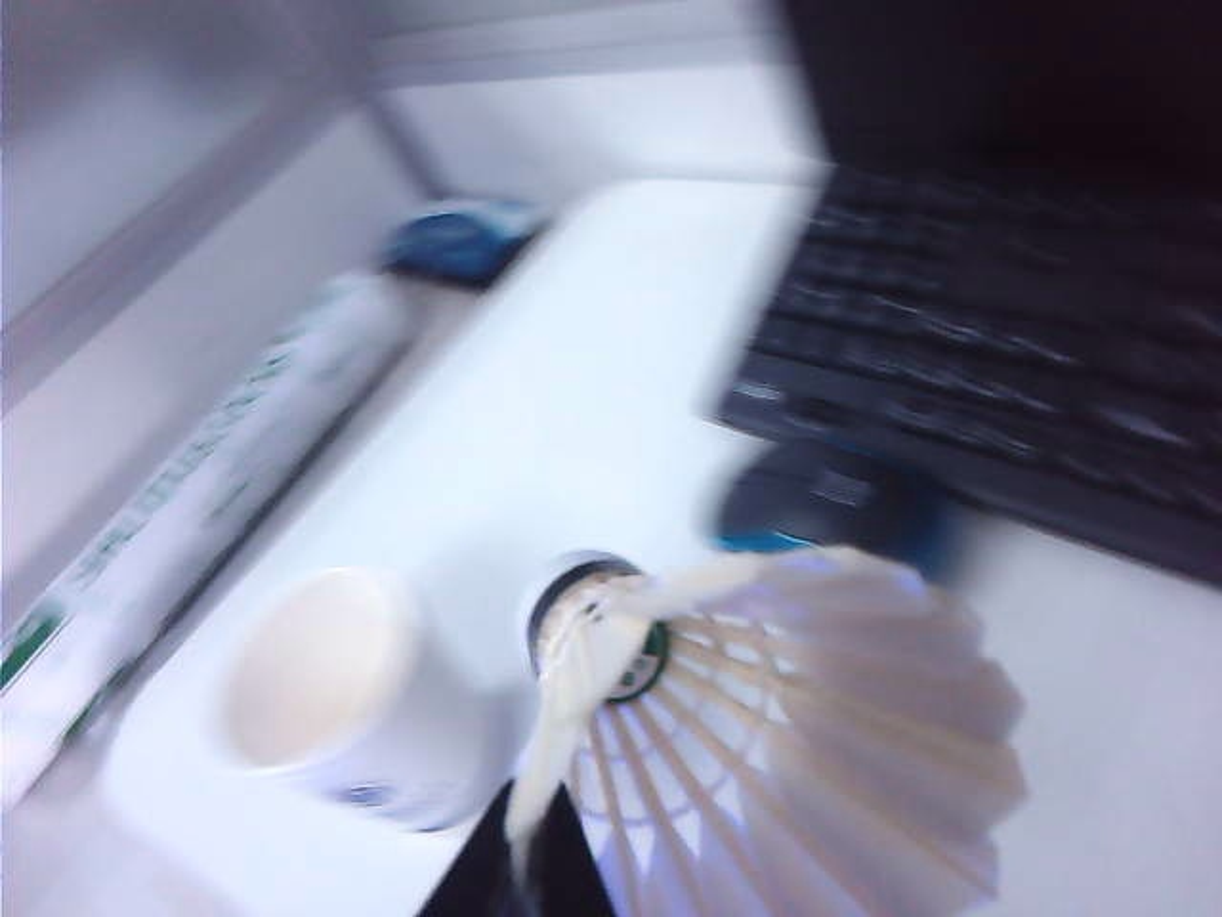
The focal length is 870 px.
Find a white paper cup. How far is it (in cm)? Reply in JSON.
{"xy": [346, 705], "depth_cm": 27.7}
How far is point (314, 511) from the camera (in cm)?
49.2
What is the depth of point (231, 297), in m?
0.669
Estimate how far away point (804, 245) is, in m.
0.399
